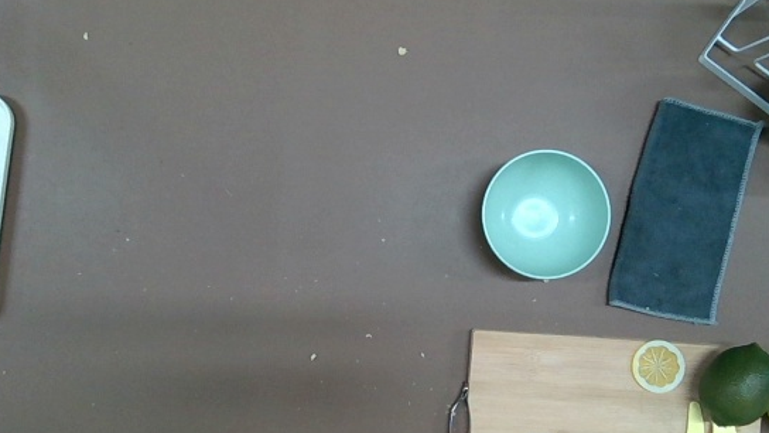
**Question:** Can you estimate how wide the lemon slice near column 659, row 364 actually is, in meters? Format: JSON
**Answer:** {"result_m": 0.058}

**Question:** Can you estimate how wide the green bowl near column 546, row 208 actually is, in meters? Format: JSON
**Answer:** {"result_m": 0.131}

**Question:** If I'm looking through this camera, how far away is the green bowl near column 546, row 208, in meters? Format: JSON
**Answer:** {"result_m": 0.600}

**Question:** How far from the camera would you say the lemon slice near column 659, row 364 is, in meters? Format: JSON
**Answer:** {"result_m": 0.602}

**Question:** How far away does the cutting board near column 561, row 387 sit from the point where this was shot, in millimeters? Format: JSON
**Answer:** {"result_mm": 603}

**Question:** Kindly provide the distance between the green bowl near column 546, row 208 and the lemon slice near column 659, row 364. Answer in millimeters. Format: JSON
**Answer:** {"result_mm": 213}

